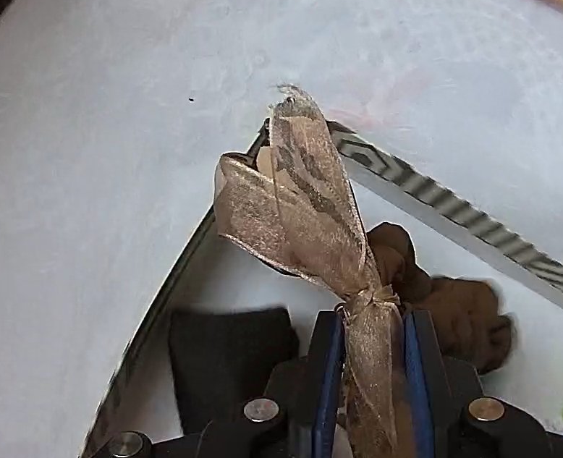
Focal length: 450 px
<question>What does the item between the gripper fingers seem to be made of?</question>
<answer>Sheer fabric</answer>
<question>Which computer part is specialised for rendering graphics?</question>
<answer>The GPU</answer>
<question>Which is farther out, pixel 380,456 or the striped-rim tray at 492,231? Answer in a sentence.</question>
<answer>It's the striped-rim tray at 492,231.</answer>
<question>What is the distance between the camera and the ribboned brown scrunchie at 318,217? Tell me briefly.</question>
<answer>12.6 cm.</answer>
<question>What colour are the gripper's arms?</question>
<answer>The gripper's arms are black.</answer>
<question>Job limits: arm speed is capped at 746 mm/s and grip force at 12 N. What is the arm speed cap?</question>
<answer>746 mm/s</answer>
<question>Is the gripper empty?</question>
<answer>No, it's holding something.</answer>
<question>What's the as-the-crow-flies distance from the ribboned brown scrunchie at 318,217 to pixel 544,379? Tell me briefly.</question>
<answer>roughly 18.2 cm</answer>
